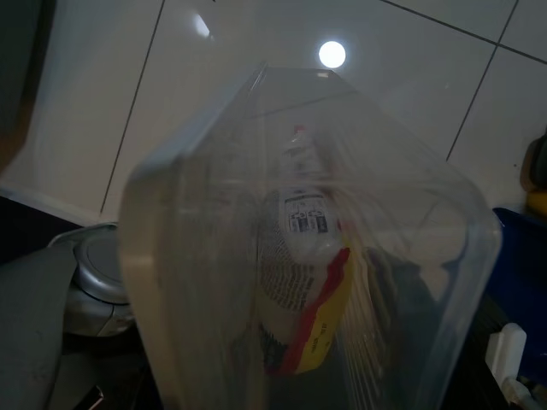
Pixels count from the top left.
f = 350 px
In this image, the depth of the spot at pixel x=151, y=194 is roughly 5 inches.
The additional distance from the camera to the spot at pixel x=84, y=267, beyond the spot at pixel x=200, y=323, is 9 inches.
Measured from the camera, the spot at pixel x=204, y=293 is 3 inches away.
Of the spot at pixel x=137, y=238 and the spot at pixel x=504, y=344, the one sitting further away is the spot at pixel x=504, y=344.
